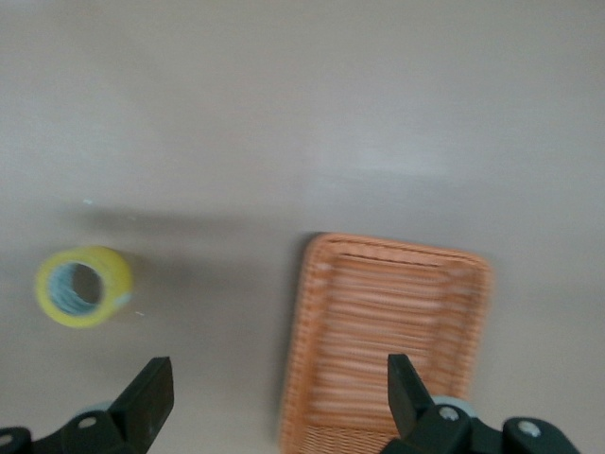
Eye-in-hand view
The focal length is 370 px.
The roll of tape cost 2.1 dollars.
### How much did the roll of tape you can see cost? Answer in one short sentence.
The roll of tape cost 2.1 dollars.

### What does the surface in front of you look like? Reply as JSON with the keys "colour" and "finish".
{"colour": "light grey", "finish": "smooth, slightly shiny"}

### What's the depth to the spot at pixel (79, 175)?
It's 52.5 cm away.

### Range to the tape at (82, 285)?
54.5 cm from the camera.

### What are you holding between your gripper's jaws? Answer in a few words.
Nothing, the jaws are open

### distance the tape at (82, 285) and the basket at (388, 330)
I get 46.2 cm.

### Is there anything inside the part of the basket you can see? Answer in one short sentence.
No, the visible part of the basket is empty.

### Which is at a greater distance from the camera, the spot at pixel (486, 115) or the spot at pixel (166, 398)?
Probably the spot at pixel (486, 115).

